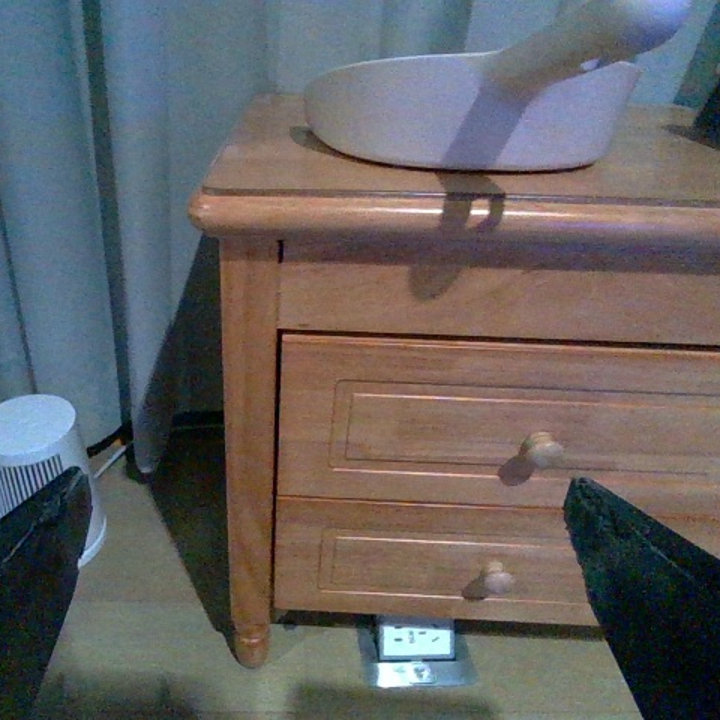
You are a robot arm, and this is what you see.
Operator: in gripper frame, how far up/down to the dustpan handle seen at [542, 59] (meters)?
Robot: 0.055 m up
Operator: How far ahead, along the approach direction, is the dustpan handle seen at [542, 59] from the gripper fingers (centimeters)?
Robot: 26.2 cm
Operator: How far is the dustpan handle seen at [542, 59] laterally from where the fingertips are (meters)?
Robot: 0.128 m to the right
